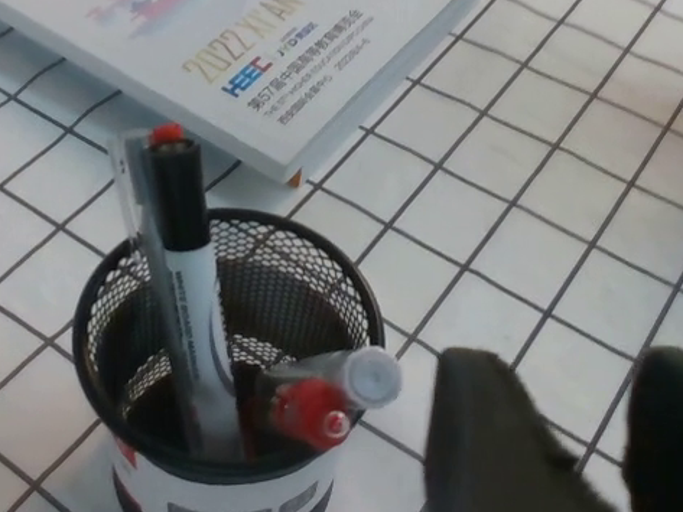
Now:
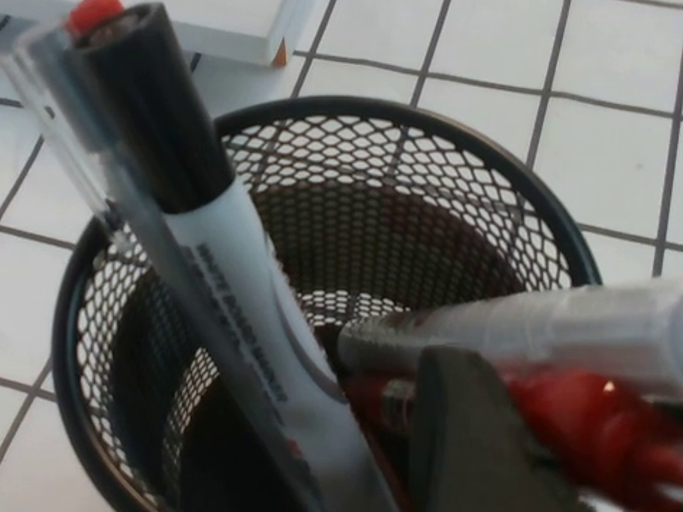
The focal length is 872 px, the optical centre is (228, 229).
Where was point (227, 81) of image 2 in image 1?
[254, 184]
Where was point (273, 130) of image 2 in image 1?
[247, 226]
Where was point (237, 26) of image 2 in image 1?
[269, 151]
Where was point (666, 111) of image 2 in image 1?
[541, 308]
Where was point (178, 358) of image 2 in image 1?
[148, 345]
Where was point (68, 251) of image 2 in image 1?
[101, 258]
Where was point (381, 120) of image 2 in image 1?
[308, 241]
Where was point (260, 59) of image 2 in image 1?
[278, 178]
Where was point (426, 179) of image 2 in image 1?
[325, 284]
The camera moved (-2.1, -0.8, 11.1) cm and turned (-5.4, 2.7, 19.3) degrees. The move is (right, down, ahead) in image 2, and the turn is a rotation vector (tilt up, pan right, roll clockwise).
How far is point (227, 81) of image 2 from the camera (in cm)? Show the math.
Same point in image 1: (254, 184)
Lens distortion: small
With the camera's turn undone = (254, 184) rotated by (5.4, -2.7, -19.3) degrees = (183, 103)
Disparity in x = 183 - 227 = -44 px
Pixels from centre = 183 - 228 = -45 px
Depth = (focal length × move right - pixels from centre × move ahead) / disparity = (872 × (-2.1) - (-45) × 11.1) / (-44) = (-1831.2 - (-499.5)) / (-44) = -1331.7 / (-44) = 30.3 cm
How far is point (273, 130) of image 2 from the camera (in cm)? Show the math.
Same point in image 1: (247, 226)
Lens distortion: small
With the camera's turn undone = (247, 226) rotated by (5.4, -2.7, -19.3) degrees = (191, 146)
Disparity in x = 191 - 273 = -82 px
Pixels from centre = 191 - 228 = -37 px
Depth = (focal length × move right - pixels from centre × move ahead) / disparity = (872 × (-2.1) - (-37) × 11.1) / (-82) = (-1831.2 - (-410.7)) / (-82) = -1420.5 / (-82) = 17.3 cm
